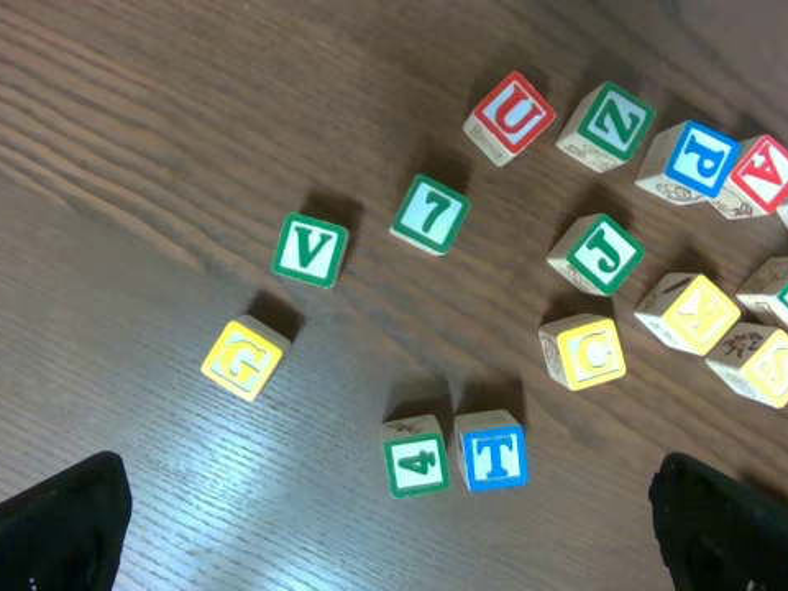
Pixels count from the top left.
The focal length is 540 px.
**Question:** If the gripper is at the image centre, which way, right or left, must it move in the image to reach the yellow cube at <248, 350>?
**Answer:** Left.

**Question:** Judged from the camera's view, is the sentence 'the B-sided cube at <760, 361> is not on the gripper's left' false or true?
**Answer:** True.

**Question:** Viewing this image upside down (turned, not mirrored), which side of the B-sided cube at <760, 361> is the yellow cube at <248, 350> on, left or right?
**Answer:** Right.

